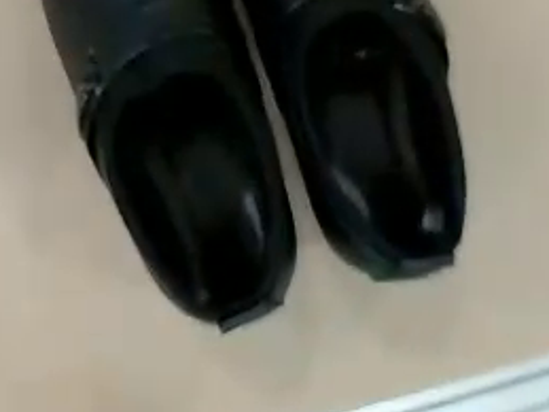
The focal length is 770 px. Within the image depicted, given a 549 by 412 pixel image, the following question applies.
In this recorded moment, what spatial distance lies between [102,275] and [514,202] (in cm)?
22.6

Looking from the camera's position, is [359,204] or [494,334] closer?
[359,204]

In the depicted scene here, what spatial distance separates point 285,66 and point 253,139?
1.22 inches

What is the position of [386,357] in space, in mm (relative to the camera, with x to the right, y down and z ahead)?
(63, 84, 420)

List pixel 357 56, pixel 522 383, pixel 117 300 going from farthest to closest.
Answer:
pixel 522 383 > pixel 117 300 > pixel 357 56

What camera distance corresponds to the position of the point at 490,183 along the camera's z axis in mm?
408

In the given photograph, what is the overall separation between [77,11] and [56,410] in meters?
0.22

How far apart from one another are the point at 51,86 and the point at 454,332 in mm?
255

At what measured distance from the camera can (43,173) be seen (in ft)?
1.27

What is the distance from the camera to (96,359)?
0.41m

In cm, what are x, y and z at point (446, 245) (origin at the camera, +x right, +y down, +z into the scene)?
(7.1, 1.6, 31.2)

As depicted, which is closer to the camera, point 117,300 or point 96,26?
point 96,26

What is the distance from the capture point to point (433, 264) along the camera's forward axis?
1.031 ft

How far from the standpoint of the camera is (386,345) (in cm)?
41.8

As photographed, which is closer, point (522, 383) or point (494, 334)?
point (494, 334)

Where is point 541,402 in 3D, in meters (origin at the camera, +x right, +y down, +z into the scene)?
(0.218, 0.157, 0.588)

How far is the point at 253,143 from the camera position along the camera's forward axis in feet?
0.99

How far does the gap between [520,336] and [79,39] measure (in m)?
0.29

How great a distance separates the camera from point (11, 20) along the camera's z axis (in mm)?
373

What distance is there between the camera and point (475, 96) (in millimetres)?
399

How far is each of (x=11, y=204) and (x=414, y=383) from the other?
0.796 ft

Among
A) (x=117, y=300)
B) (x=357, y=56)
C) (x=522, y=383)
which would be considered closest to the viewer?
(x=357, y=56)

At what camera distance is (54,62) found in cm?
37.9
